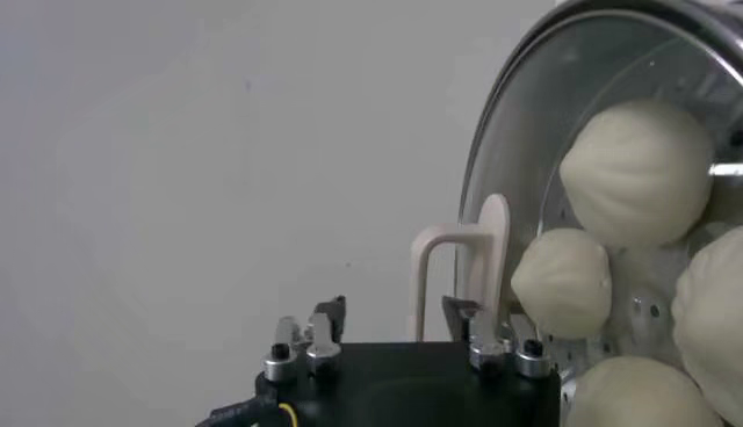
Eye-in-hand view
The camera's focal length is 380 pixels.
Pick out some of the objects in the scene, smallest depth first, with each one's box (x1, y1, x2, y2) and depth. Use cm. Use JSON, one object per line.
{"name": "white steamed bun", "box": [672, 227, 743, 427], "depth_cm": 12.5}
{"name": "white steamed bun", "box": [560, 100, 713, 247], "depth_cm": 17.9}
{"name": "white steamed bun", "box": [567, 356, 722, 427], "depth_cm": 18.5}
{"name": "metal steamer pot", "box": [460, 0, 743, 414], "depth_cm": 23.0}
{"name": "white steamed bun", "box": [511, 229, 612, 339], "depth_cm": 24.7}

